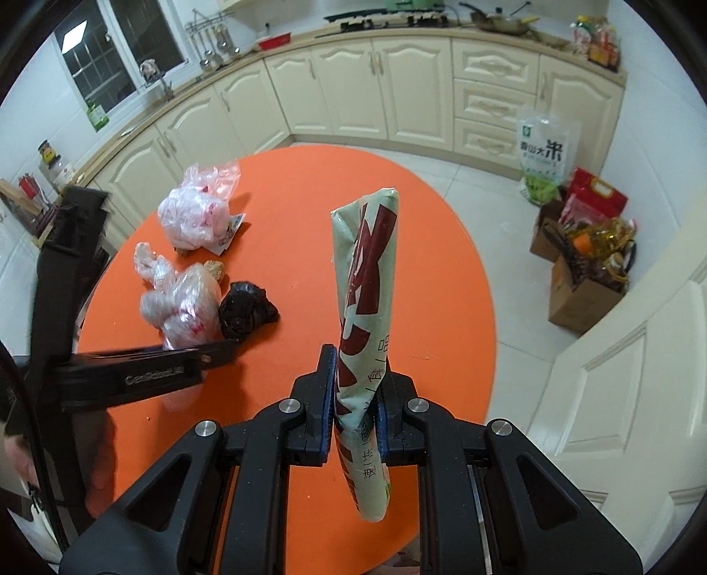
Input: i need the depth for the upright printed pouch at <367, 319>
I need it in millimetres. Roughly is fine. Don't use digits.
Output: seventy-nine millimetres
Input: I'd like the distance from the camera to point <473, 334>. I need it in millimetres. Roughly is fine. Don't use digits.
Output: one hundred eighty-two millimetres
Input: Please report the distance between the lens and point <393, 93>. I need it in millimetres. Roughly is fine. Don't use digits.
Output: one thousand two hundred fifty millimetres
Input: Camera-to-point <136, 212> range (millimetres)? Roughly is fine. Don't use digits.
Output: one thousand one hundred sixty-seven millimetres
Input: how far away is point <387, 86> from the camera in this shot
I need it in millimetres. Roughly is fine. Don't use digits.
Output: one thousand two hundred thirty-two millimetres
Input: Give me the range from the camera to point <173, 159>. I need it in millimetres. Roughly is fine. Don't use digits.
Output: one thousand two hundred fifty-three millimetres
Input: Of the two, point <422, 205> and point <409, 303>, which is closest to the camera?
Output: point <409, 303>
